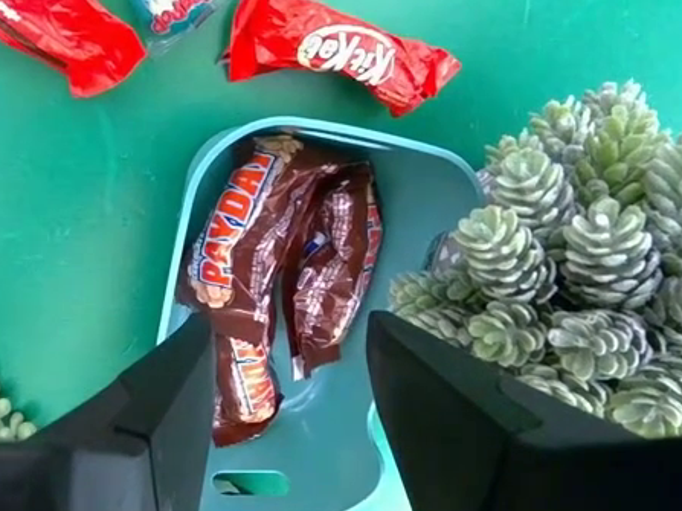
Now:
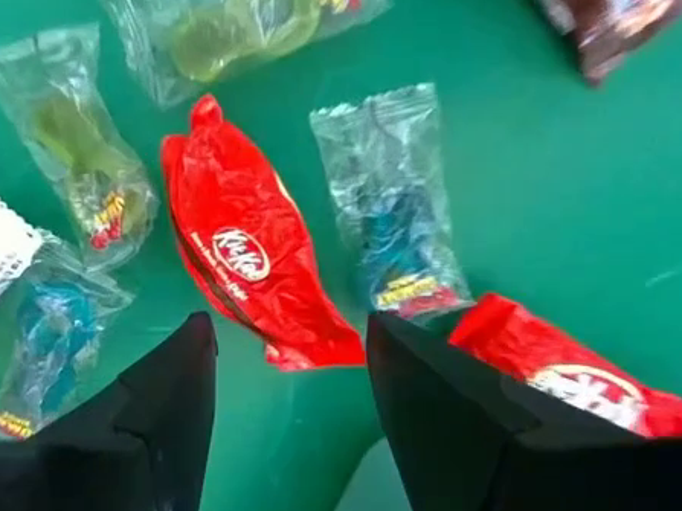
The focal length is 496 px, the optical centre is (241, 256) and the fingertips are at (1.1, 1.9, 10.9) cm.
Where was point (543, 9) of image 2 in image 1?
out of view
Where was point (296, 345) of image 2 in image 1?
[85, 62]
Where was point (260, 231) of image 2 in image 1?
out of view
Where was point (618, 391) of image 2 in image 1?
[372, 41]
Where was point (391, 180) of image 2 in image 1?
out of view
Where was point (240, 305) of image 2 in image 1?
[15, 27]
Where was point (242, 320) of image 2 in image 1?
[25, 45]
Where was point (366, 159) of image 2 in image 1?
out of view
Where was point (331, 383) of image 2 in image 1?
[141, 108]
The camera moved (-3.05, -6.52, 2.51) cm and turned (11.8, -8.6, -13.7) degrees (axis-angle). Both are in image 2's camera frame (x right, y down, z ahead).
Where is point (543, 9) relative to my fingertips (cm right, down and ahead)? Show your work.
Match in image 1: out of view, so can't triangulate
Depth ≈ 14.8 cm
Right of the camera ≈ 9.1 cm
Down from the camera ≈ -7.5 cm
From the fingertips = (right, down, depth) − fingertips = (9.1, -7.5, 14.8) − (1.1, 1.9, 10.9) = (8.0, -9.4, 3.9) cm
Would the fingertips close on that exact spot? no
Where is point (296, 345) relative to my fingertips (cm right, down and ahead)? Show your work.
Match in image 1: (85, 62)
Lens distortion: small
With the camera's turn undone = (85, 62) rotated by (-11.8, 8.6, 13.7) degrees = (204, 156)
Parallax in y = 156 − 345 = -189 px
Pixels from centre = 156 − 256 = -100 px
Depth = (focal length × move down − pixels from centre × move ahead) / parallax = (496 × (-6.52) − (-100) × 2.51) / (-189) = (-3233.92 − (-251)) / (-189) = -2982.92 / (-189) = 15.8 cm
Right of the camera = (x − centre x) × depth / focal length = (296 − 241) × 15.8 / 496 = 1.8 cm
Down from the camera = (y − centre y) × depth / focal length = (345 − 256) × 15.8 / 496 = 2.8 cm
From the fingertips = (right, down, depth) − fingertips = (1.8, 2.8, 15.8) − (1.1, 1.9, 10.9) = (0.7, 0.9, 4.9) cm
Would the fingertips close on that exact spot? no
